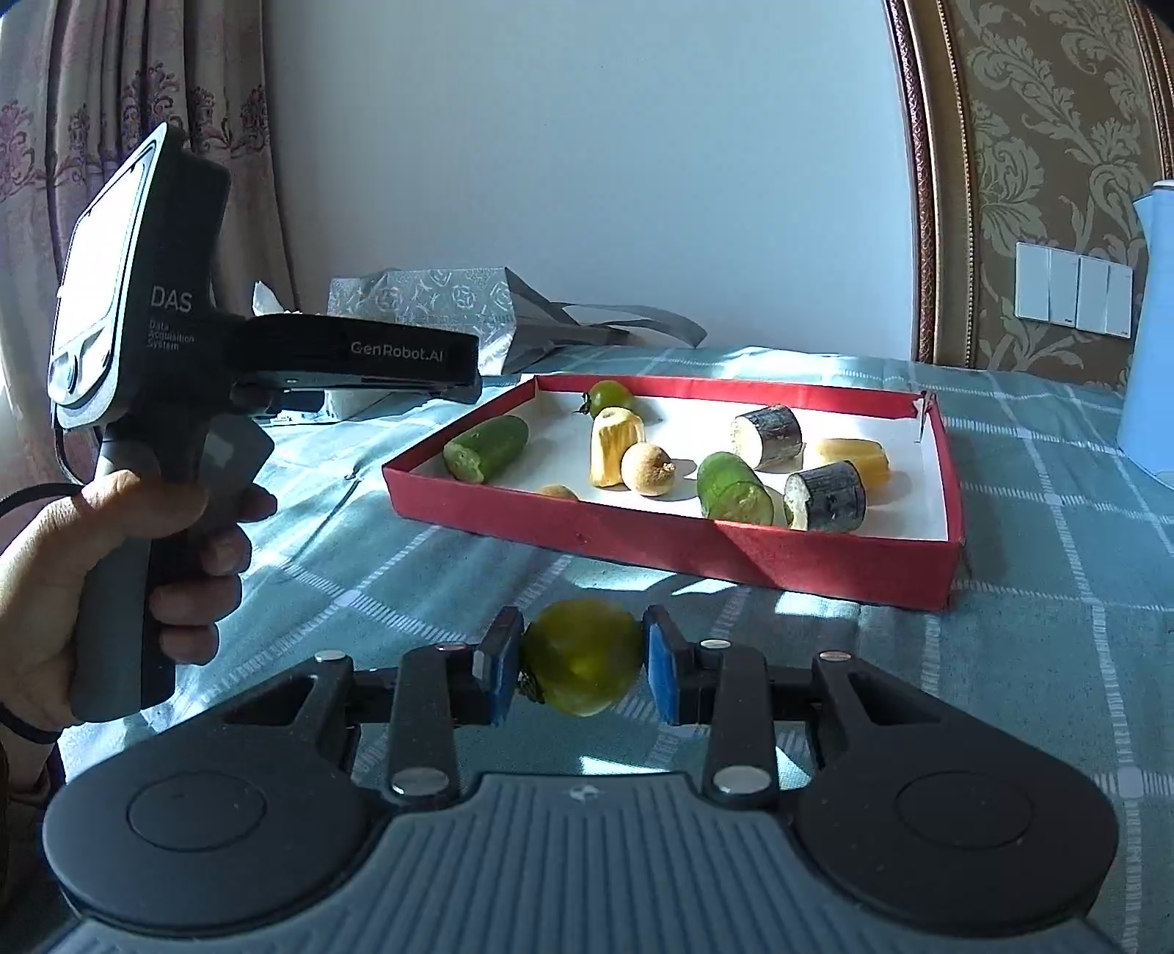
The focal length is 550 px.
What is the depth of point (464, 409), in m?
0.509
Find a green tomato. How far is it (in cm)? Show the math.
Location: (601, 389)
Edges: (584, 401), (630, 392)
Apparent size = √((630 - 584)² + (401 - 392)²) = 47 px
True size ≈ 3.6 cm
Distance from the camera = focal length × true size / apparent size = 550 × 3.6 / 47 = 42.1 cm
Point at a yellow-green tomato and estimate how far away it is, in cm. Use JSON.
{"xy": [580, 647], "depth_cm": 11.8}
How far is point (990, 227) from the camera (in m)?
0.438
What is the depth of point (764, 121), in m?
0.571
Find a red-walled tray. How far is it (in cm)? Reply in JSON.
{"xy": [910, 574], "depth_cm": 19.1}
